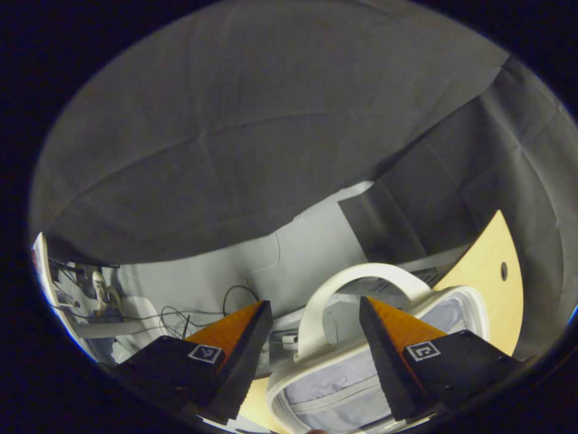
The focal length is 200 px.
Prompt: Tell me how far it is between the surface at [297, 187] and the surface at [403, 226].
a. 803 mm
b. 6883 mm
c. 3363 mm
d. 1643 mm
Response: a

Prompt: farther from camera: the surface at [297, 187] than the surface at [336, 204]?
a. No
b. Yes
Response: a

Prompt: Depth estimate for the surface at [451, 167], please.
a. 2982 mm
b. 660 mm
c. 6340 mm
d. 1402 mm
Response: b

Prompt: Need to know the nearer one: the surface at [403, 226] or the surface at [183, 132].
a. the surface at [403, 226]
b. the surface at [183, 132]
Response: b

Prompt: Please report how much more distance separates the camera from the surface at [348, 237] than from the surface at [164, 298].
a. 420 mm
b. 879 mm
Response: a

